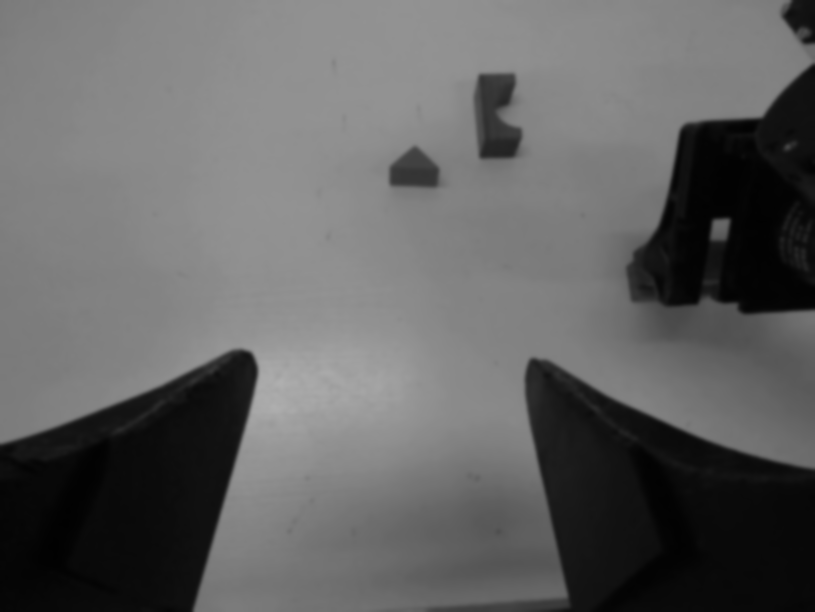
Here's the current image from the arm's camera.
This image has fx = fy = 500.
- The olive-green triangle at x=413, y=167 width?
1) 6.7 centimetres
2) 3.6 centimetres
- 2) 3.6 centimetres
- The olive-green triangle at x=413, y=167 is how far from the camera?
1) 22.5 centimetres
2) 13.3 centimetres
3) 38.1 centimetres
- 3) 38.1 centimetres
